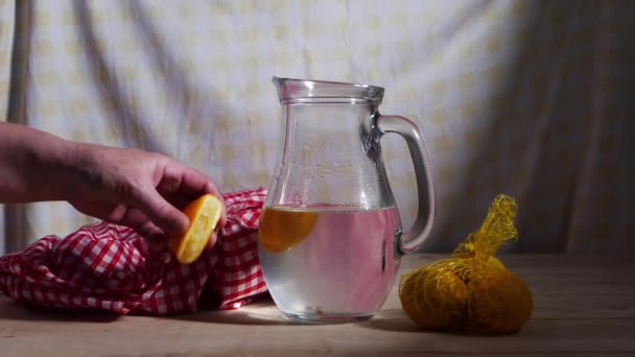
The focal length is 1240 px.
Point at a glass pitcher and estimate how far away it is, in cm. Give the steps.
Location: (337, 203)
Opposite edges: (331, 322), (344, 84)
Size in pixels = sqrt((344 - 331)**2 + (322 - 84)**2) = 238 px
True size ~ 21.4 cm
Depth = focal length * true size / size in pixels = 1240 * 21.4 / 238 = 111.5 cm
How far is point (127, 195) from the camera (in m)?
1.111
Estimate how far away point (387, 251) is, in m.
1.104
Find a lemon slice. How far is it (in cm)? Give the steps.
Location: (196, 229)
Opposite edges: (180, 262), (213, 195)
Size in pixels = sqrt((213 - 180)**2 + (262 - 195)**2) = 75 px
True size ~ 6.8 cm
Depth = focal length * true size / size in pixels = 1240 * 6.8 / 75 = 112.4 cm
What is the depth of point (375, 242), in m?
1.091
